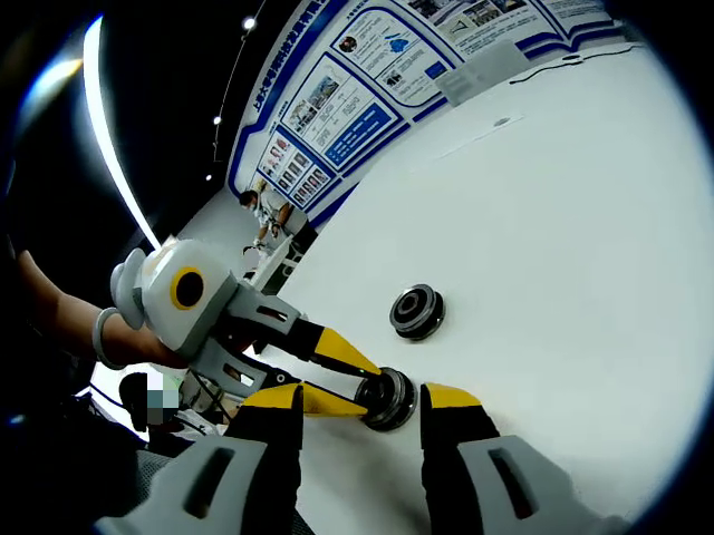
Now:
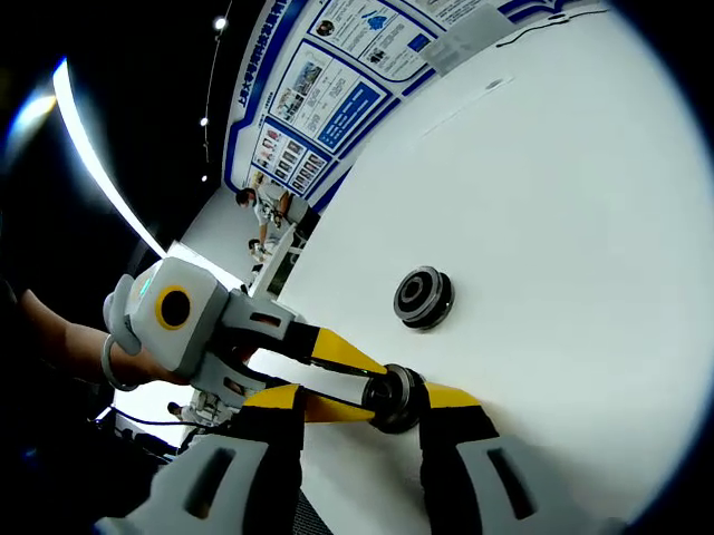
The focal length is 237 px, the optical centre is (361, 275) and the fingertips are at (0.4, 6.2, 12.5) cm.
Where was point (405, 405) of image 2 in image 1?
[396, 404]
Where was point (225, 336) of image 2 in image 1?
[229, 324]
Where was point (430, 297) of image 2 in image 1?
[423, 311]
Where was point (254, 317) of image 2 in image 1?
[261, 310]
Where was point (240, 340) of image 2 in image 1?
[243, 330]
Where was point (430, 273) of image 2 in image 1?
[425, 291]
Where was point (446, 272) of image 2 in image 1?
[440, 291]
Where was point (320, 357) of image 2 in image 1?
[323, 353]
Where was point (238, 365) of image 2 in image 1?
[238, 353]
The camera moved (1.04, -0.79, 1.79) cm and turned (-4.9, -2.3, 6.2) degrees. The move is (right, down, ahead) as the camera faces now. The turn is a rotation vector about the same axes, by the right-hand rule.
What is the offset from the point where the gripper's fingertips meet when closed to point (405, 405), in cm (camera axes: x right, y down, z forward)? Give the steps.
Same point in image 1: (396, 404)
Lens distortion: large, but it has little effect on this depth
Without the rotation = (396, 404) rotated by (4.9, 2.3, -6.2) degrees = (416, 375)
Shift in y = 375 - 405 = -30 px
Pixels from centre = 375 - 275 = 100 px
Depth = (focal length · move down - pixels from centre · move ahead) / shift = (237 · (-0.79) - 100 · 1.79) / (-30) = (-187.23 - 179) / (-30) = -366.23 / (-30) = 12.2 cm
Right of the camera ≈ 2.6 cm
Down from the camera ≈ 7.6 cm
From the fingertips = (right, down, depth) - fingertips = (2.6, 7.6, 12.2) - (0.4, 6.2, 12.5) = (2.2, 1.4, -0.3) cm
Would the fingertips close on that exact spot? maybe
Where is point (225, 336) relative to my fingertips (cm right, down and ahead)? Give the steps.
Same point in image 1: (229, 324)
Lens distortion: too large to triangulate
Estimated depth ≈ 14.1 cm
Right of the camera ≈ -9.4 cm
Down from the camera ≈ 4.2 cm
From the fingertips = (right, down, depth) - fingertips = (-9.4, 4.2, 14.1) - (0.4, 6.2, 12.5) = (-9.8, -2.0, 1.6) cm
Would the fingertips close on that exact spot? no
